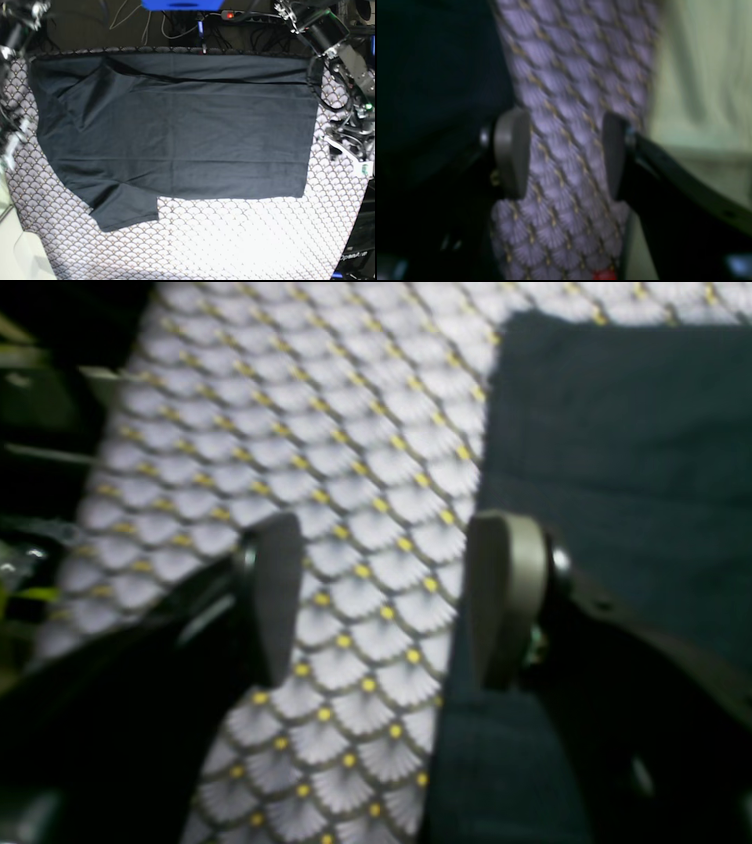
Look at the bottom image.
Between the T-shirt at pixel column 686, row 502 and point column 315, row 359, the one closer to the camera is the T-shirt at pixel column 686, row 502.
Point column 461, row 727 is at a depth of 21.5 centimeters.
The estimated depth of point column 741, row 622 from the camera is 20.1 centimeters.
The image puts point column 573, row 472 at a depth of 23.0 centimeters.
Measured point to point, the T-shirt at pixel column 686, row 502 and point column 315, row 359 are 23.1 centimeters apart.
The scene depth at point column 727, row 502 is 21.2 centimeters.
